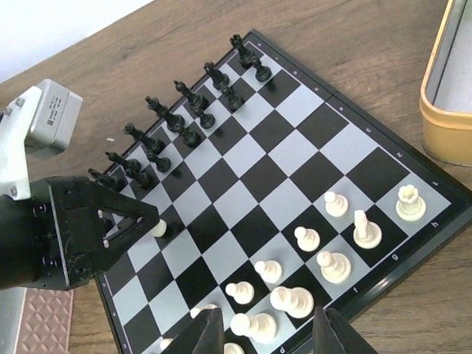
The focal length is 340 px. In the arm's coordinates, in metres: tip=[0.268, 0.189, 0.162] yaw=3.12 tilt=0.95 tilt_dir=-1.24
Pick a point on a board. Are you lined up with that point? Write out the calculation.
Board: pixel (233, 199)
Going straight down, the gripper lands at: (369, 348)
Error right in the picture: about -0.093 m
Error up in the picture: about 0.116 m
Picture right, in the arm's axes = (cos(yaw), sin(yaw)) = (cos(3.12), sin(3.12)) = (-1.000, 0.022)
Picture up, in the arm's axes = (-sin(yaw), cos(yaw)) = (-0.022, -1.000)
Move = error right * picture right + error up * picture up = -0.093 * (-1.000, 0.022) + 0.116 * (-0.022, -1.000) = (0.090, -0.118) m
New position = tip + move = (0.268, 0.189) + (0.090, -0.118) = (0.358, 0.071) m
Distance to move = sqrt(0.090^2 + (-0.118)^2) = 0.148 m
Lined up (within 0.02 m)? 0.148 >= 0.02, so no
